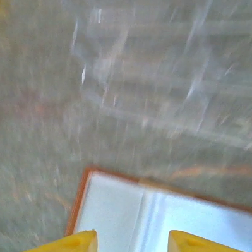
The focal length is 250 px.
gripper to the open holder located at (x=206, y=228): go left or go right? right
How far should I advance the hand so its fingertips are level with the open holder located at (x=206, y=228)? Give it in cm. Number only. 4.7
